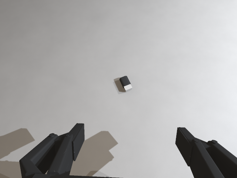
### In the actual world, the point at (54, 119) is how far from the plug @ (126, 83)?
About 0.138 m

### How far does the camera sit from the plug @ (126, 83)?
About 0.260 m

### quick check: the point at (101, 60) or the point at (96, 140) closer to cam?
The point at (96, 140)

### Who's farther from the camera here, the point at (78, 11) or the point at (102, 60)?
The point at (78, 11)

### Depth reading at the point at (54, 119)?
About 0.255 m

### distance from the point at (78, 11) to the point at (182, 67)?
About 0.289 m

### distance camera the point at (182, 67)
About 0.277 m

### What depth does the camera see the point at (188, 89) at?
About 0.256 m

